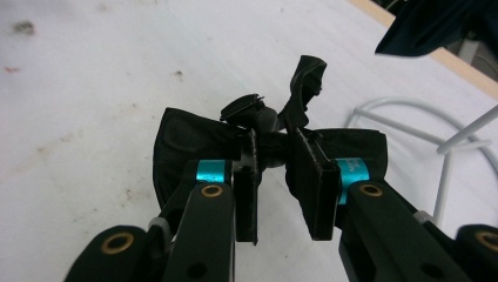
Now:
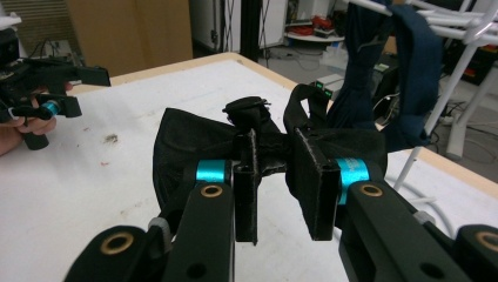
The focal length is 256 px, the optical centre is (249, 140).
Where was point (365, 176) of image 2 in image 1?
on the gripper
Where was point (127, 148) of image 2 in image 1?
[50, 46]
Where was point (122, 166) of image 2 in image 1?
[42, 75]
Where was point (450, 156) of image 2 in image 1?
hidden
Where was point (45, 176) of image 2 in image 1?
out of view
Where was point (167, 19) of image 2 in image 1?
out of view
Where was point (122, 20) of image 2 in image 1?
out of view
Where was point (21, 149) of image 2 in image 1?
out of view
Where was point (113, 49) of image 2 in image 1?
out of view
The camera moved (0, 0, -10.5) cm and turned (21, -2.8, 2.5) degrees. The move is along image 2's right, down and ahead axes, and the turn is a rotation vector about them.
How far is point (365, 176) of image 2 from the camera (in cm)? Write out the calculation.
Match in image 1: it moves with the camera, so can't triangulate
Depth ≈ 7.4 cm
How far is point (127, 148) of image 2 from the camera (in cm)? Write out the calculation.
Match in image 1: (50, 46)
Lens distortion: small
With the camera's turn undone = (50, 46) rotated by (-21, 2.8, -2.5) degrees = (78, 153)
Shift in x = 78 - 127 = -49 px
Pixels from centre = 78 - 249 = -171 px
Depth = (focal length * move right - pixels from centre * move ahead) / shift = (256 * 0 - (-171) * (-10.5)) / (-49) = (0 - 1795.5) / (-49) = -1795.5 / (-49) = 36.6 cm
